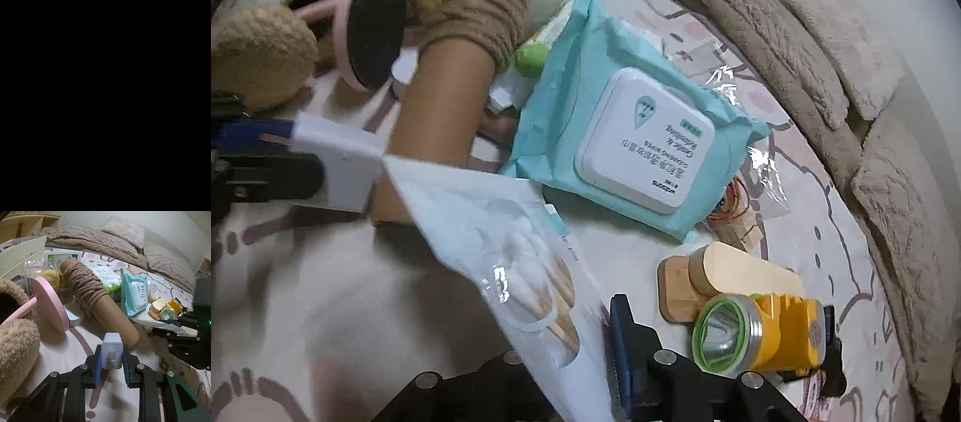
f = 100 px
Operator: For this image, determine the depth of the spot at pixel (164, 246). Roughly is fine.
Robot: 0.80 meters
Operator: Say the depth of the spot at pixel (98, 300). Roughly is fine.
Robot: 0.15 meters
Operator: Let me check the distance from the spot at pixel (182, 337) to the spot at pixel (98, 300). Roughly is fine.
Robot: 0.16 meters
